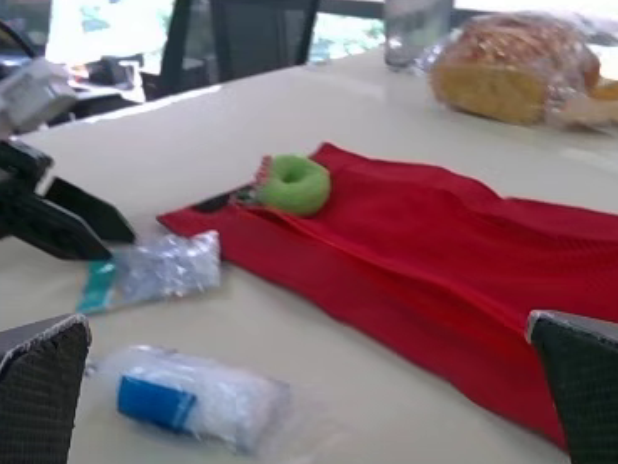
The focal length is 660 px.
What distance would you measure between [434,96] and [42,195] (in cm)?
45.5

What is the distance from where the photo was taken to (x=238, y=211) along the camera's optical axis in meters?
0.486

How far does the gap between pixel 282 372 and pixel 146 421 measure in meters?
0.074

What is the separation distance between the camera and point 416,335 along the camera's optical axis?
1.135 ft

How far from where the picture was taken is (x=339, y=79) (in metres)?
0.849

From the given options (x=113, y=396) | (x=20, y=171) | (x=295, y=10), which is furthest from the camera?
(x=295, y=10)

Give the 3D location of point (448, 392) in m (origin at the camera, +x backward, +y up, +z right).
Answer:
(-0.311, -0.076, 0.065)

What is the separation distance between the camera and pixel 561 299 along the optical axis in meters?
0.360

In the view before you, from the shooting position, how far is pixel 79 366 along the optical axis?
0.310 ft

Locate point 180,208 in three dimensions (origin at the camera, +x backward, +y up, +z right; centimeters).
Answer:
(-51.2, 1.8, -10.2)

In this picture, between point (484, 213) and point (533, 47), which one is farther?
point (533, 47)

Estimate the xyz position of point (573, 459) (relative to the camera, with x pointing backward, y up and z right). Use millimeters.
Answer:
(-93, -32, 37)

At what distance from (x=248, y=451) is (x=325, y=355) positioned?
0.079 metres

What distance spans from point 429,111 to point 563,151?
0.525 ft

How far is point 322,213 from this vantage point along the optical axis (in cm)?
48.8

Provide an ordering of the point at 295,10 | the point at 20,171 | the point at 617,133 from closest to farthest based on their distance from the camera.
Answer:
the point at 20,171 → the point at 617,133 → the point at 295,10

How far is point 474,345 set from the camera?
331 mm

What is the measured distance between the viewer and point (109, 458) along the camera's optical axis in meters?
0.276

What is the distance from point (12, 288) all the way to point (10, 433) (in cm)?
38.6

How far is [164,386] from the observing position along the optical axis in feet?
0.954

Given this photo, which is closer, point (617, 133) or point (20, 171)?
point (20, 171)

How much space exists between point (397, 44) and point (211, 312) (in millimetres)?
553

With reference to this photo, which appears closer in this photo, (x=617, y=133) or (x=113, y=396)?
(x=113, y=396)
